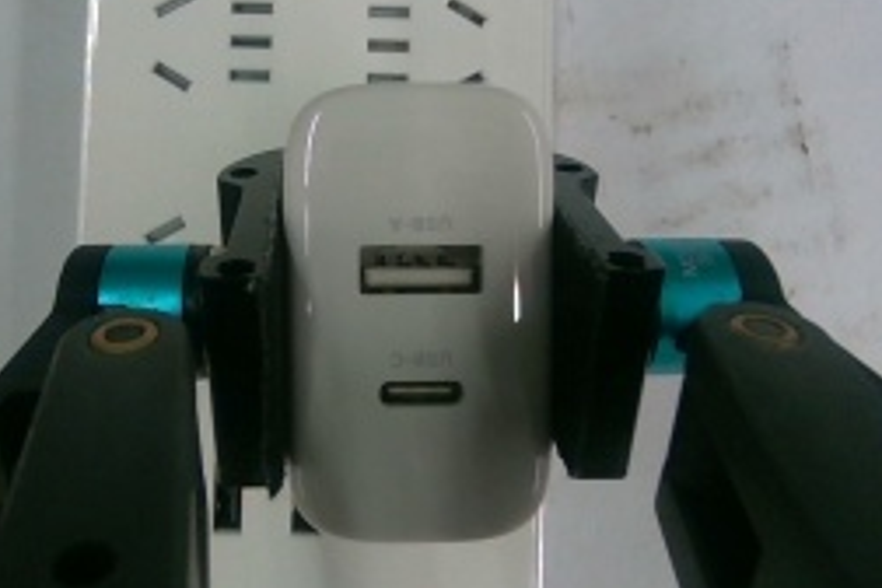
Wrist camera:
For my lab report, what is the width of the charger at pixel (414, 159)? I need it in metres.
~0.032m

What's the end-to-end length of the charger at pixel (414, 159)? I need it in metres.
~0.058m

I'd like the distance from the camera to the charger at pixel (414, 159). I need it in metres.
~0.094m

